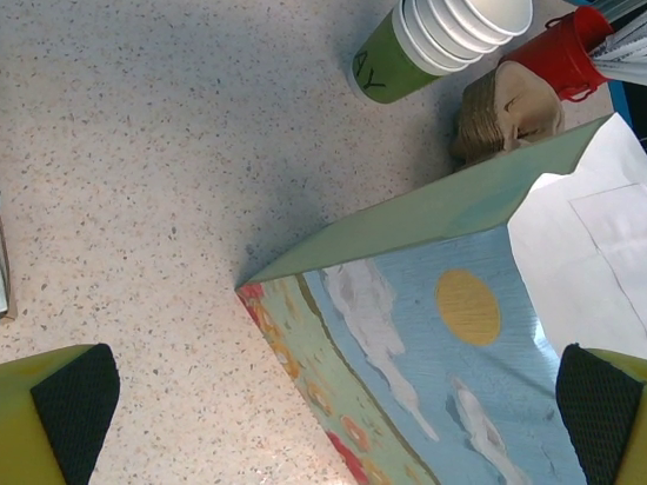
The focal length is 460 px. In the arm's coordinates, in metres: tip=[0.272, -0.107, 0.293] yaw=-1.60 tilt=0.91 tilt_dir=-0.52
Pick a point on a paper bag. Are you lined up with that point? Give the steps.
Paper bag: at (407, 319)
Going straight down, the gripper lands at: (132, 349)
Gap right in the image ≈ 0.084 m
Gap up in the image ≈ 0.016 m
Image right, in the arm's axes = (cos(yaw), sin(yaw)) = (cos(-1.60), sin(-1.60)) = (-0.029, -1.000)
Image up, in the arm's axes = (-sin(yaw), cos(yaw)) = (1.000, -0.029)
Move = gap right × image right + gap up × image up = 0.084 × (-0.029, -1.000) + 0.016 × (1.000, -0.029) = (0.014, -0.084) m
New position = tip + move = (0.272, -0.107) + (0.014, -0.084) = (0.286, -0.191) m
Length of the move = √(0.014² + (-0.084)²) = 0.085 m
Lined up (within 0.02 m)? 0.085 ≥ 0.02, so no
